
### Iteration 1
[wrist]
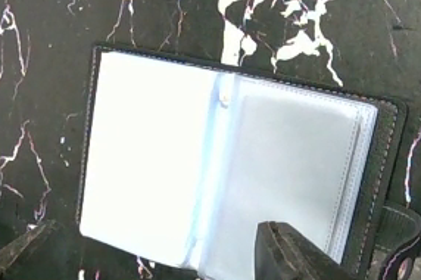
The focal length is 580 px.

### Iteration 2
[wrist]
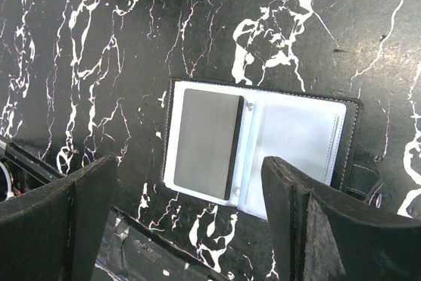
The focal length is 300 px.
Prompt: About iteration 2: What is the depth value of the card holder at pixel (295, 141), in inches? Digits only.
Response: 8.5

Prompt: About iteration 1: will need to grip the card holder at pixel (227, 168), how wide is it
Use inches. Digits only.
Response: 3.8

